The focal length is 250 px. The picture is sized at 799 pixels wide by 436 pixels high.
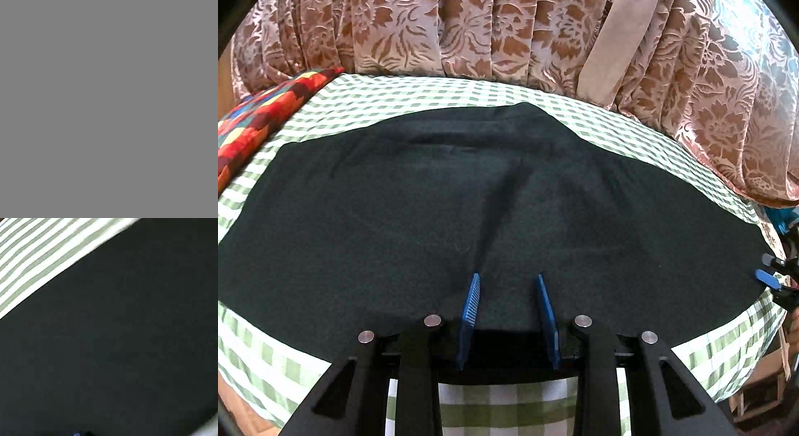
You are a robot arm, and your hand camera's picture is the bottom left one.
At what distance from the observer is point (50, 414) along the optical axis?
0.15m

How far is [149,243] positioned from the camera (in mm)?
195

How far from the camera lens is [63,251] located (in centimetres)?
25.7

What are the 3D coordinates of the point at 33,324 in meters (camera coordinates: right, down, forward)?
(-0.061, -0.003, 0.200)

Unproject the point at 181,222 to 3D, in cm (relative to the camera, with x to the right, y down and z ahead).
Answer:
(6.8, -8.9, 19.8)

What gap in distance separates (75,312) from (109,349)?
1.84 inches

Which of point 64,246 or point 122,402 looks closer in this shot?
point 122,402

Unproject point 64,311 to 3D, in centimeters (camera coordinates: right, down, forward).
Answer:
(-3.5, -1.3, 19.7)

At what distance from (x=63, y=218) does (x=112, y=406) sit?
0.817ft

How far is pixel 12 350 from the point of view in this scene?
7.50 inches

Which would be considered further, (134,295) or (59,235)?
(59,235)

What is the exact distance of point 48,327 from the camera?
0.629ft

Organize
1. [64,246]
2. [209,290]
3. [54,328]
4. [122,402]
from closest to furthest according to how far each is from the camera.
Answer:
[122,402]
[209,290]
[54,328]
[64,246]

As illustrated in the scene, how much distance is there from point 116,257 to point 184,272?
6.0 cm

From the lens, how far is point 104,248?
21.8 cm

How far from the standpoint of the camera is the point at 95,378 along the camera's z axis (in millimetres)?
153

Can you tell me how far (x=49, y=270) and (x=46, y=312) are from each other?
63 mm

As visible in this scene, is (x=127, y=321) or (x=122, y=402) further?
(x=127, y=321)

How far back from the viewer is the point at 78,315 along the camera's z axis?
188mm

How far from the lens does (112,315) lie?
177 millimetres

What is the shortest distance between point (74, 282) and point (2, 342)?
0.264 feet

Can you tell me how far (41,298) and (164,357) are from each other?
124mm

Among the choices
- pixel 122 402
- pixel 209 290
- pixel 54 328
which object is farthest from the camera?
pixel 54 328
